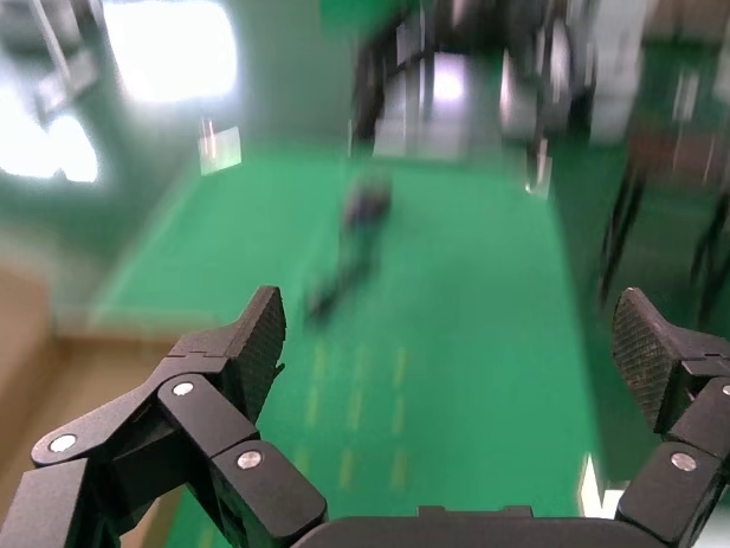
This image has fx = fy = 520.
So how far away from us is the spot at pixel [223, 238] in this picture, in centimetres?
around 56.6 cm
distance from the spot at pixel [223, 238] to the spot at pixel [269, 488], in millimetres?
around 509 mm
